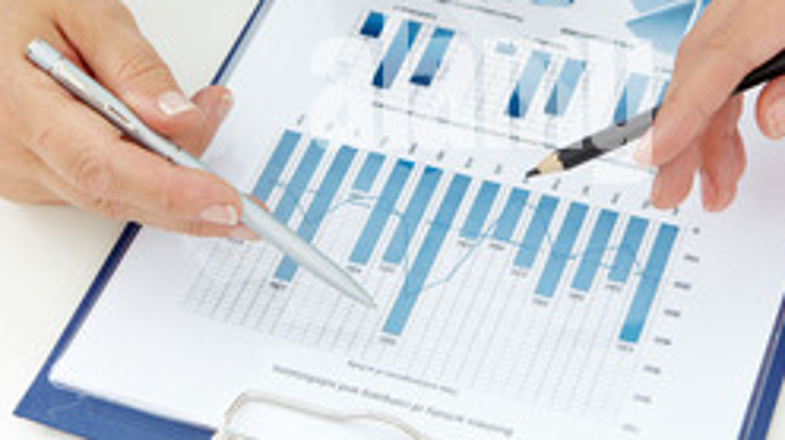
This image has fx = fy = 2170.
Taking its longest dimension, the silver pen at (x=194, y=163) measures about 149 millimetres.
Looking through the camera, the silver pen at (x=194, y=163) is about 741 millimetres away.
